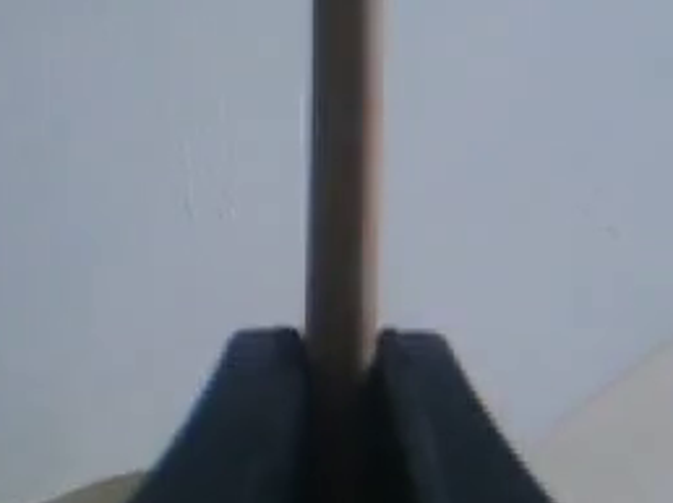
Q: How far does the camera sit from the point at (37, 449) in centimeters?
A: about 38.3 cm
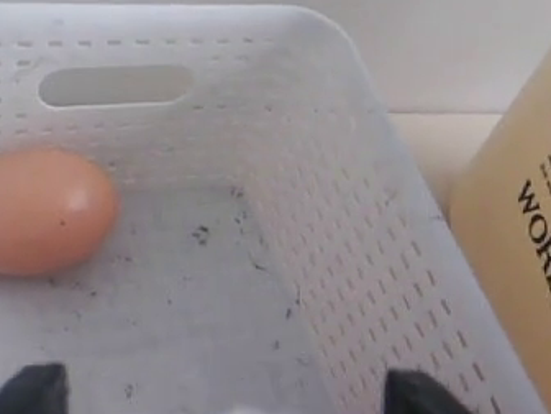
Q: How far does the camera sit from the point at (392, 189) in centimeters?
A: about 25.4 cm
